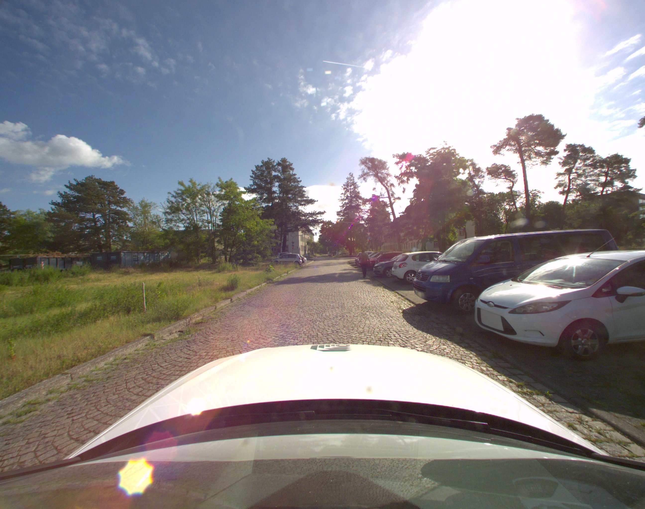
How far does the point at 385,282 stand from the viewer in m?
12.2

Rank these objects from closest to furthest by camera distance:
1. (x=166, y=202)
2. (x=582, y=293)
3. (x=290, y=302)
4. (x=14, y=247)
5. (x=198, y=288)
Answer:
(x=582, y=293), (x=290, y=302), (x=198, y=288), (x=166, y=202), (x=14, y=247)

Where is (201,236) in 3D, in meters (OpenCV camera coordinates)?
(-15.61, -2.02, 30.09)

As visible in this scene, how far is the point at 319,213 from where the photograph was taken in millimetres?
49644

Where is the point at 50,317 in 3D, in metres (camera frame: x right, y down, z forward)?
(-5.91, 1.35, 5.15)

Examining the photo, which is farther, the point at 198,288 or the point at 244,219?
the point at 244,219

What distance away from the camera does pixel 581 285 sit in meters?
3.73

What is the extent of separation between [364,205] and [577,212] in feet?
146

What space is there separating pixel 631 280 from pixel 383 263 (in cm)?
1041

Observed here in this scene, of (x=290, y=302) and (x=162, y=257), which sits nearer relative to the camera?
(x=290, y=302)

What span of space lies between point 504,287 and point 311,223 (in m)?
45.0

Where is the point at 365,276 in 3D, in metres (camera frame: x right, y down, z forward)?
(2.40, 1.47, 15.03)

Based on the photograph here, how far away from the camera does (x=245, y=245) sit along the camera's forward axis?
26.6m

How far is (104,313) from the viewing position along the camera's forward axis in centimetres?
552

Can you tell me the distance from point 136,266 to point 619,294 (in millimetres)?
26664

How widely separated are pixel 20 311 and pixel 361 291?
32.9 feet

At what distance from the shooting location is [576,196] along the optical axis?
50726mm

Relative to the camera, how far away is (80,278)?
13331 millimetres

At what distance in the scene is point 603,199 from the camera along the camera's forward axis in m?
41.9

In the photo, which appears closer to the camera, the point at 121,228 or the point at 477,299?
the point at 477,299

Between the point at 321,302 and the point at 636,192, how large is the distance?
60.9 m

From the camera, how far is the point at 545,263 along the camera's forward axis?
15.8ft

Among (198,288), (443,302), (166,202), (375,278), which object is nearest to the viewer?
(443,302)
